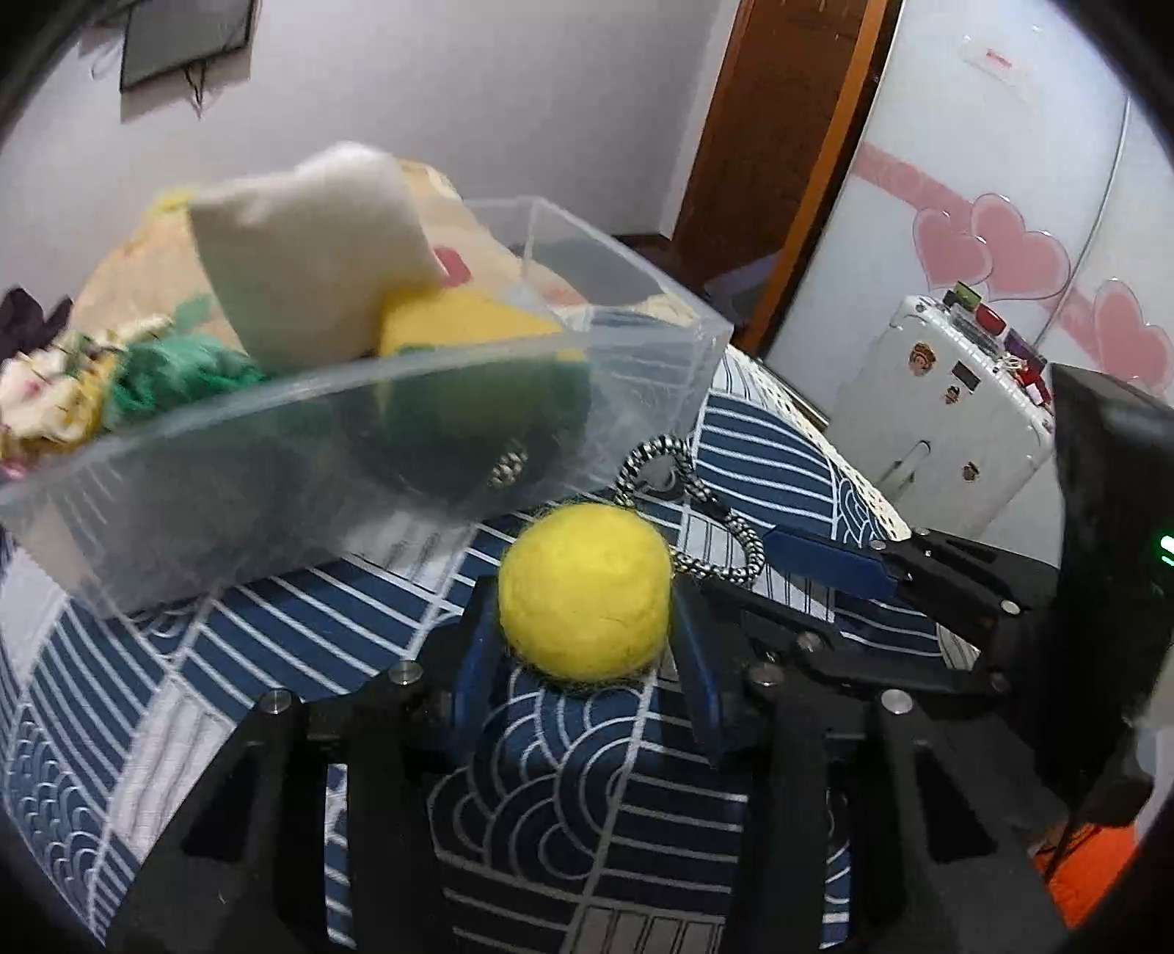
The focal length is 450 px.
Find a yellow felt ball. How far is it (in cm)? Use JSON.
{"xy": [585, 581], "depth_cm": 10.2}
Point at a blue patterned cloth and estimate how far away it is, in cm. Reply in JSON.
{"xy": [588, 829], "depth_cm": 9.6}
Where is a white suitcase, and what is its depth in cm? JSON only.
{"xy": [935, 422], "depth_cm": 57.1}
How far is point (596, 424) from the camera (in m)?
0.142
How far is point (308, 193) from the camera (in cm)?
7.2
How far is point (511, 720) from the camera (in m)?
0.115
